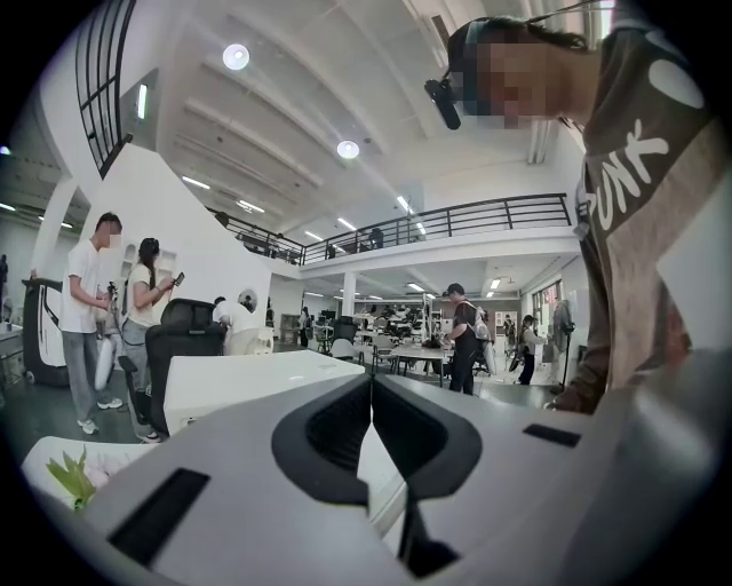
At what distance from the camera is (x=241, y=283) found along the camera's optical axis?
3139 mm

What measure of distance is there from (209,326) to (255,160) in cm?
632.2

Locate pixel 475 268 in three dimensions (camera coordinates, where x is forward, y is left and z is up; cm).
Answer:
(397.3, -276.8, 59.0)

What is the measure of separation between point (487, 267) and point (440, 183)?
2586mm

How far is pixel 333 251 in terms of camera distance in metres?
5.465

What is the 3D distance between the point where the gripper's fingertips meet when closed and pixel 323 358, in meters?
0.448

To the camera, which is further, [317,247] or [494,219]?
[317,247]

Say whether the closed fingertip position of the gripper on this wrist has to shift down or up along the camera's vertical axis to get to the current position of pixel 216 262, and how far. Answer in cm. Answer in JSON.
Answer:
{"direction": "up", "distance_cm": 60.1}

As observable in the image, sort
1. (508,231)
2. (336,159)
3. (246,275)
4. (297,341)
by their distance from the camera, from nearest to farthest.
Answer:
1. (508,231)
2. (246,275)
3. (336,159)
4. (297,341)

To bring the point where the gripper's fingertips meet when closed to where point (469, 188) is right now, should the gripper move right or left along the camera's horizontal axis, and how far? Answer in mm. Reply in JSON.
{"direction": "right", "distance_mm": 2546}

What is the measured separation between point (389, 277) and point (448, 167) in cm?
371.7

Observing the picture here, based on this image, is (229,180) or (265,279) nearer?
(265,279)

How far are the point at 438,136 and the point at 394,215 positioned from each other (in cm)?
295.2

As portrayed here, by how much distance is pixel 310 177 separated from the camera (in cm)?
501.4

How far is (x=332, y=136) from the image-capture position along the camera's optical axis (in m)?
3.890

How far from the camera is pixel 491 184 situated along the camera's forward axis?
322.6cm

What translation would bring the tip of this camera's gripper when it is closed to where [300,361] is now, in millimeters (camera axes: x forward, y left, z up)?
(356, 203, -151)

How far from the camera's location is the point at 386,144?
4022mm

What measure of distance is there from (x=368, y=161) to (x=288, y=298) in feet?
16.854

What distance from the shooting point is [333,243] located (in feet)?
17.988

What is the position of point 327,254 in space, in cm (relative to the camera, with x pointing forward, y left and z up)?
(555.8, 129.6, 121.9)

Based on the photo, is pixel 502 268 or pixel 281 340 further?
pixel 281 340

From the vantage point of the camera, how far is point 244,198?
5.404 m

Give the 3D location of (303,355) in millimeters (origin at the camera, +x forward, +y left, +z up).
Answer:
(524, 205, -208)

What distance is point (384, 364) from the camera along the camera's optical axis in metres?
3.675

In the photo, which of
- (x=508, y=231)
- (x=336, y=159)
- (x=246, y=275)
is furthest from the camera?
(x=336, y=159)

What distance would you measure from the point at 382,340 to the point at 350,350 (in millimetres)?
1191
